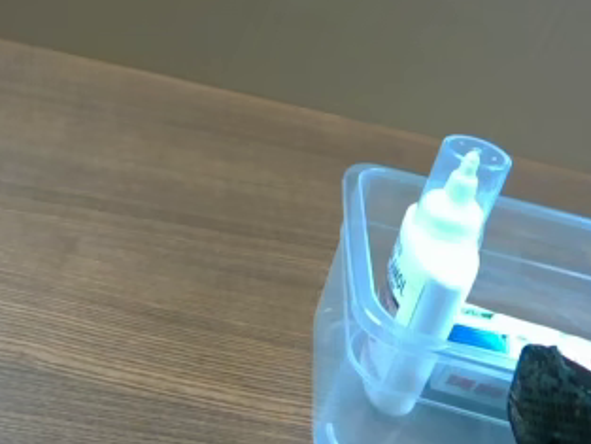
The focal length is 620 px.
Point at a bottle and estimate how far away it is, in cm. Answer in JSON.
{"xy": [435, 257], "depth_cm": 25.5}
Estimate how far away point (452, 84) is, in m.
0.59
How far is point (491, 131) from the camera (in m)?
0.62
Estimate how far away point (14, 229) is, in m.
0.37
